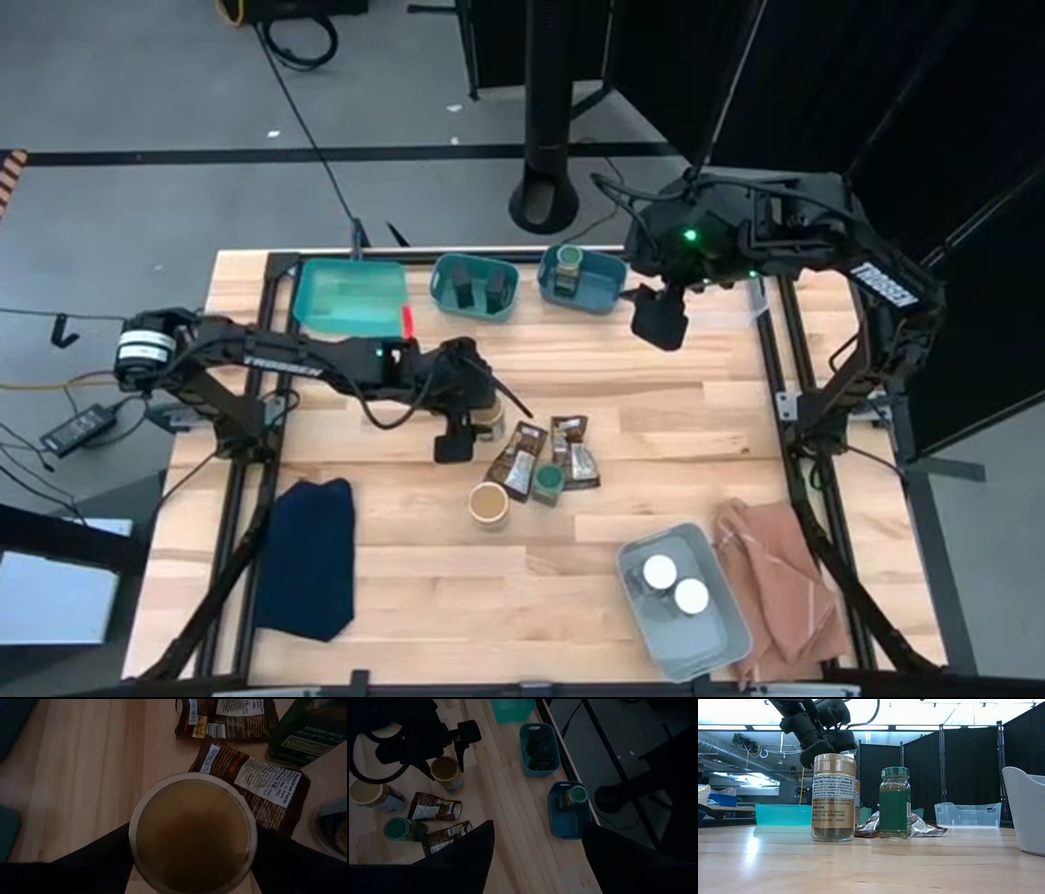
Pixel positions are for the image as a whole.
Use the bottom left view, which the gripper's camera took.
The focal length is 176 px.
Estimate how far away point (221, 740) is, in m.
0.203
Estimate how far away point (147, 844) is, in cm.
8.3
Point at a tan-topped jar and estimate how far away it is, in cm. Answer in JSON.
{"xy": [193, 833], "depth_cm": 8.5}
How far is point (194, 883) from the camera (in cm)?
7.9
